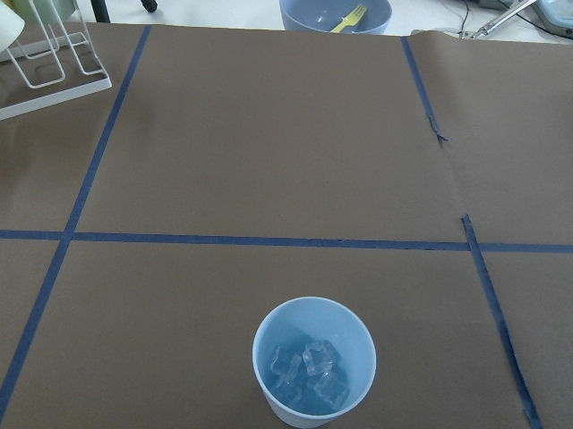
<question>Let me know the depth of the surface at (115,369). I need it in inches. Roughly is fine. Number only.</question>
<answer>13</answer>
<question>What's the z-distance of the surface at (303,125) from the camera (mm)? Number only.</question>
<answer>519</answer>
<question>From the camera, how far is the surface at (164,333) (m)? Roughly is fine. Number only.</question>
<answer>0.35</answer>
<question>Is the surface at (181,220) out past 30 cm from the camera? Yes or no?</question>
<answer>yes</answer>
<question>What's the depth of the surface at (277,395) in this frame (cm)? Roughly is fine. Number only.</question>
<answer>30</answer>
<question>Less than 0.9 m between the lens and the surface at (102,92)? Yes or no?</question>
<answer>yes</answer>
